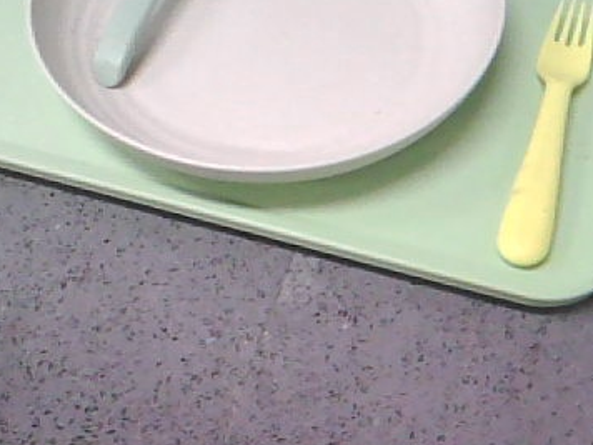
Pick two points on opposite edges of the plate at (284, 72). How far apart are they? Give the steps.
True span: about 19.3 cm
Edges: (47, 73), (483, 73)
Apparent span = 483 - 47 = 436 px
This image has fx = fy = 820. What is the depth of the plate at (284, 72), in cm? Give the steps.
Depth = focal length * true span / apparent span = 820 * 19.3 / 436 = 36.3 cm
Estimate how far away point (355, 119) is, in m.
0.385
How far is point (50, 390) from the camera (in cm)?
32.3
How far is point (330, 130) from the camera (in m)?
0.381
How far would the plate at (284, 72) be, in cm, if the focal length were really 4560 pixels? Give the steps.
Depth = focal length * true span / apparent span = 4560 * 19.3 / 436 = 201.9 cm
